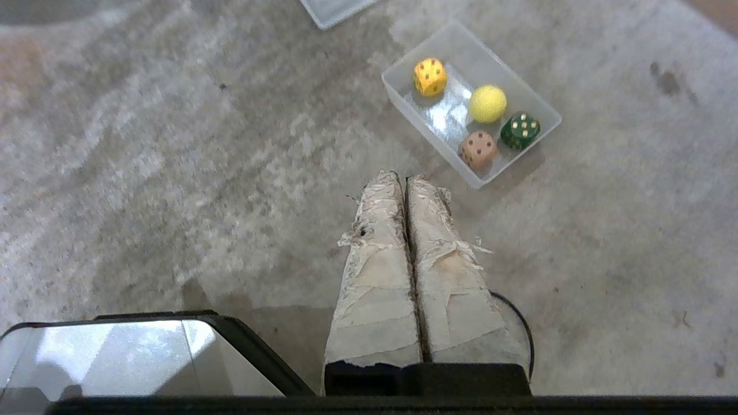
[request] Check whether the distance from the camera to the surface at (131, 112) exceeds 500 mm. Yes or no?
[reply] yes
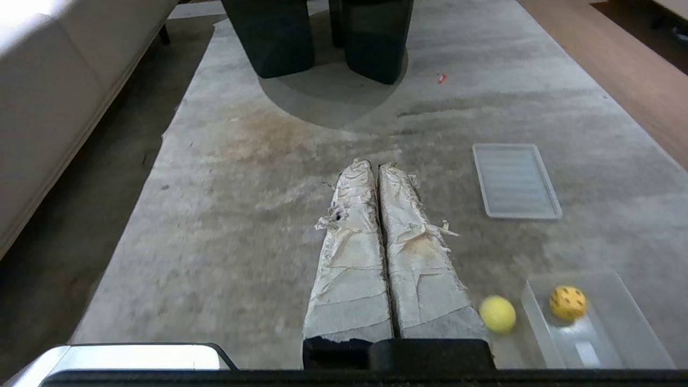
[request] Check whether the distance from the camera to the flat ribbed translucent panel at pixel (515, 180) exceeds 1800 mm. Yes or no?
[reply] no
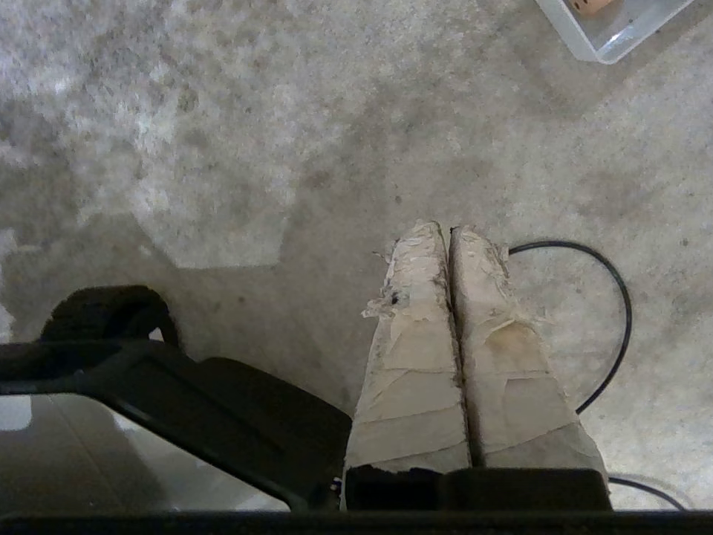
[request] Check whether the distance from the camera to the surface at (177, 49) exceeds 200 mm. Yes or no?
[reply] yes
